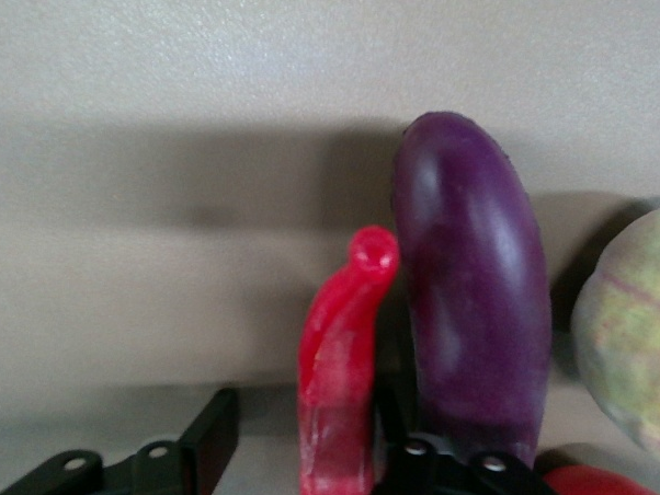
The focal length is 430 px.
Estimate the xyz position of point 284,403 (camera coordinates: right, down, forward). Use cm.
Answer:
(-1.7, 5.8, 15.6)

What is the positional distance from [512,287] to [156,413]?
0.127m

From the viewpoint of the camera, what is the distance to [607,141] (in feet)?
0.461

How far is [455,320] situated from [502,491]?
4.1 cm

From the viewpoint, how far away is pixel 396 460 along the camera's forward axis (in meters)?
0.110

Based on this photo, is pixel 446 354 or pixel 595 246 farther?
pixel 595 246

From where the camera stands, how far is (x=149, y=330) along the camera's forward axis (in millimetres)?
140

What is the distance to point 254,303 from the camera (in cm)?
14.2

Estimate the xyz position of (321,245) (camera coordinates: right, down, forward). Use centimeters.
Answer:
(-0.3, 0.0, 13.9)

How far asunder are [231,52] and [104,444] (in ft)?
0.462

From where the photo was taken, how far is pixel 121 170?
0.124m

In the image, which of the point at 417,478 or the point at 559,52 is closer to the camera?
the point at 417,478

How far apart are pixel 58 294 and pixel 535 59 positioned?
0.541 ft

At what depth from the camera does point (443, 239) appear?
110 millimetres

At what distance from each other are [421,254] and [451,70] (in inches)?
2.26

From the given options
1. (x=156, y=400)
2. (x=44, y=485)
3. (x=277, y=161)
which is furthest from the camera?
(x=156, y=400)

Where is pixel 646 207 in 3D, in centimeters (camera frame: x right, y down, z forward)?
(11.3, -1.4, 15.0)

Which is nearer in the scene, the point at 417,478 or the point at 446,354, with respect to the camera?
the point at 417,478

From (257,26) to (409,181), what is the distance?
60 mm

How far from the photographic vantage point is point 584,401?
176mm

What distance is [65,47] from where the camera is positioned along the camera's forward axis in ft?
0.368

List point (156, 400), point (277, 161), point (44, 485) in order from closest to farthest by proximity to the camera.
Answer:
point (44, 485), point (277, 161), point (156, 400)

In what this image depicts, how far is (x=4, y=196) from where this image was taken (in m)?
0.122
